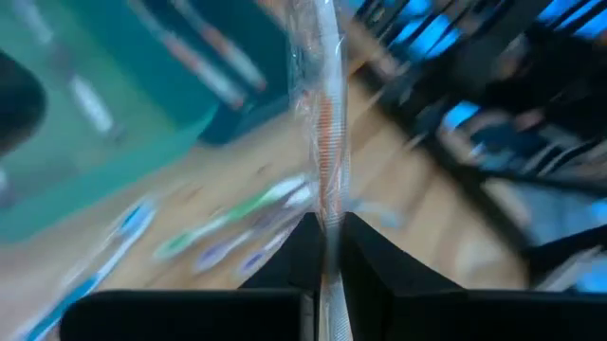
Figure out whether point column 140, row 191 or point column 78, row 276 is nearer the camera. Answer in JSON.
=> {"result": "point column 78, row 276"}
ok so point column 583, row 276 and point column 37, row 78, which one is further away from the camera in this shot
Answer in JSON.
=> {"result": "point column 583, row 276"}
depth check: point column 410, row 109 vs point column 199, row 264, which is farther
Answer in JSON.
=> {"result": "point column 410, row 109"}
I need to know: is point column 93, row 216 over 54 centimeters from the camera? Answer in JSON.
=> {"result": false}
